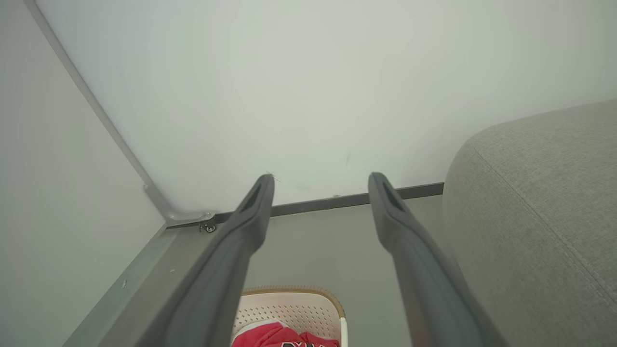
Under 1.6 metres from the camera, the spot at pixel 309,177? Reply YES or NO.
YES

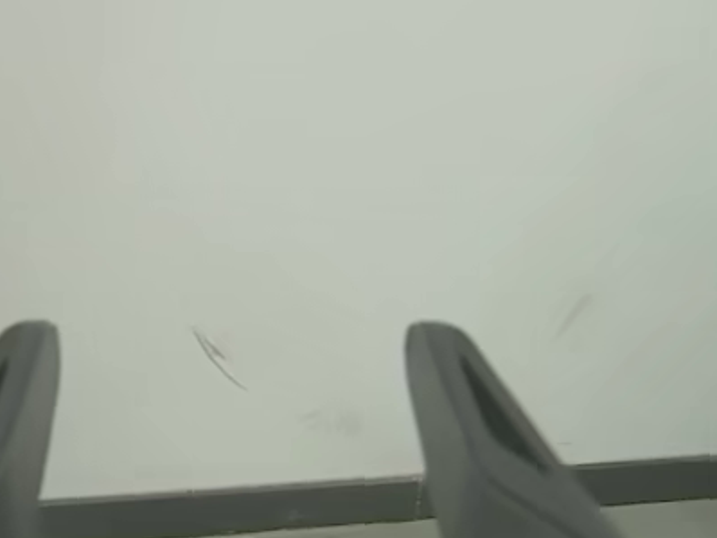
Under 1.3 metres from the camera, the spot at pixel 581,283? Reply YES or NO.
YES

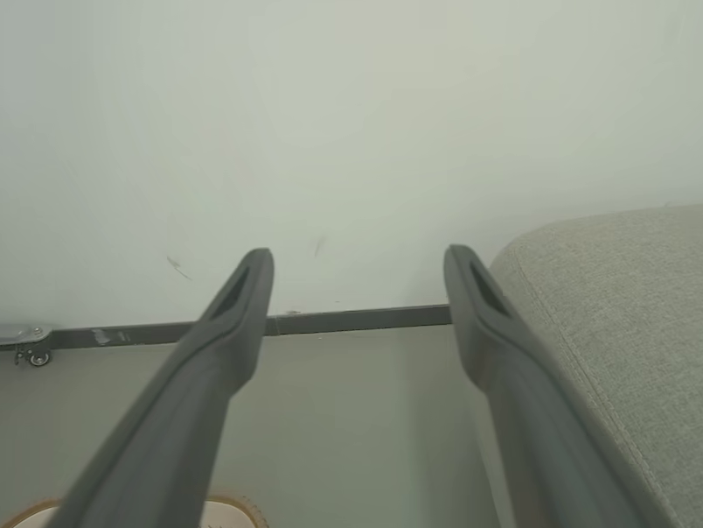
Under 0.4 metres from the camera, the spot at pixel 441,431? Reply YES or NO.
NO

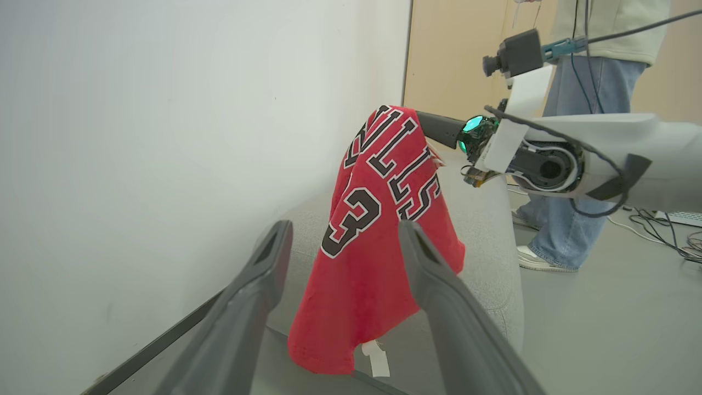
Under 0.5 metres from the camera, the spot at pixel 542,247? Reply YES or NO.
NO

